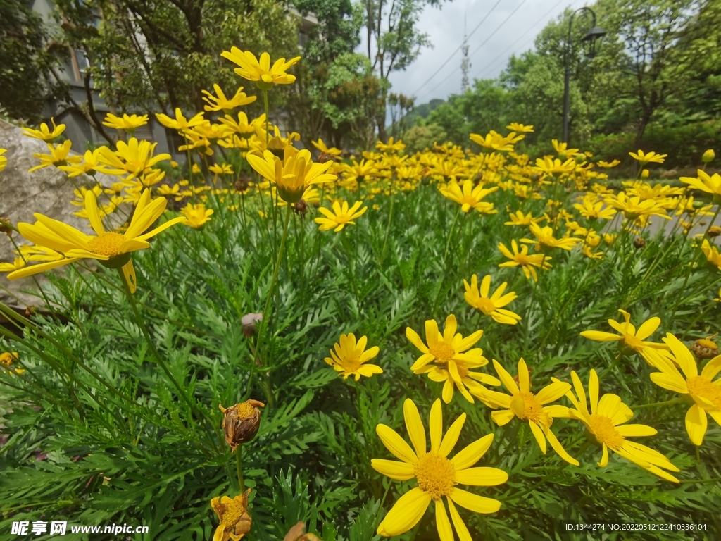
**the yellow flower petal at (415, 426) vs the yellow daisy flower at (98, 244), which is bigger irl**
the yellow daisy flower

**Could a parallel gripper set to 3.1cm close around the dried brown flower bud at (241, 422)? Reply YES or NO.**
YES

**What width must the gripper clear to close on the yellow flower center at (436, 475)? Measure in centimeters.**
1.6cm

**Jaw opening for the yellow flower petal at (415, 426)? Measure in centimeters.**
0.6cm

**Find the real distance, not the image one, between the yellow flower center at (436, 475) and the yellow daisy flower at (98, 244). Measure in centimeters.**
14.0cm

